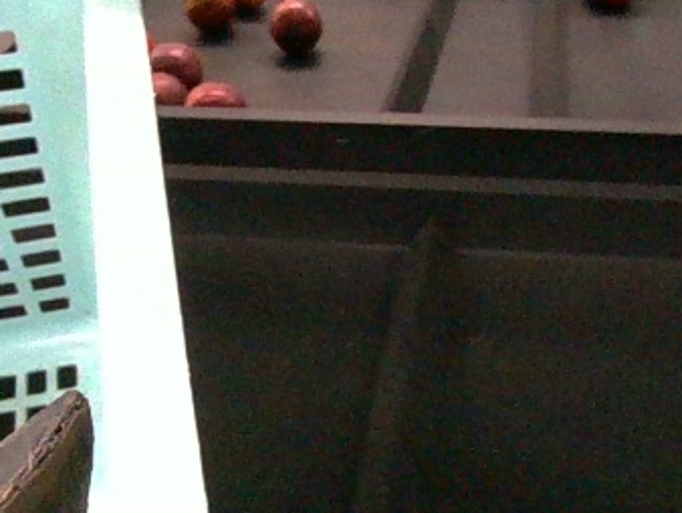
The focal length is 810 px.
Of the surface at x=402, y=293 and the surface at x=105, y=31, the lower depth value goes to the surface at x=105, y=31.
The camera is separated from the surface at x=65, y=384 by 37 cm.
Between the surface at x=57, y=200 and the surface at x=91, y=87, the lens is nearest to the surface at x=91, y=87.
